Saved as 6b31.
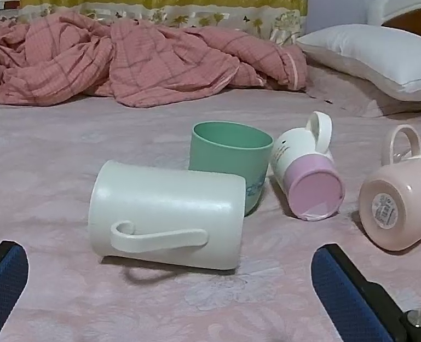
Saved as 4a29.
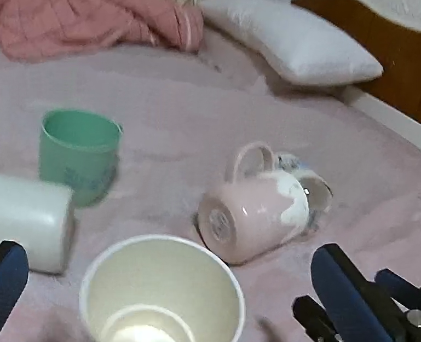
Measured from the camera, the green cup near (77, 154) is 31.7 centimetres away.
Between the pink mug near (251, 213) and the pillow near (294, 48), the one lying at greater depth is the pillow.
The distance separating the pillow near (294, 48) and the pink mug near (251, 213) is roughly 69.6 centimetres.
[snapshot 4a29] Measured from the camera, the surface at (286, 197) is 33.7 centimetres away.
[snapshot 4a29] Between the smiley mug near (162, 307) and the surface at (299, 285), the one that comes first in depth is the smiley mug near (162, 307).
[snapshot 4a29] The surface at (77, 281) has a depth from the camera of 26.2 centimetres.
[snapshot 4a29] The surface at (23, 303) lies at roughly 22.3 centimetres from the camera.
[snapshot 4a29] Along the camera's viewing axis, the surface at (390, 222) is 47.9 centimetres out.
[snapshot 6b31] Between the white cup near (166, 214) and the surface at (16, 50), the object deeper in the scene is the surface at (16, 50).
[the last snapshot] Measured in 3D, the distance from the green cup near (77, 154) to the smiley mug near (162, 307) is 19.3 centimetres.
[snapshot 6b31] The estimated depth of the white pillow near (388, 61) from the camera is 82.2 centimetres.
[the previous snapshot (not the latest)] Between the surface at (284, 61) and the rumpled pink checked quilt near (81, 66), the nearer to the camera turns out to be the rumpled pink checked quilt near (81, 66).
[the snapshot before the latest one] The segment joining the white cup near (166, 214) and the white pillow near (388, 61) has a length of 86.4 centimetres.
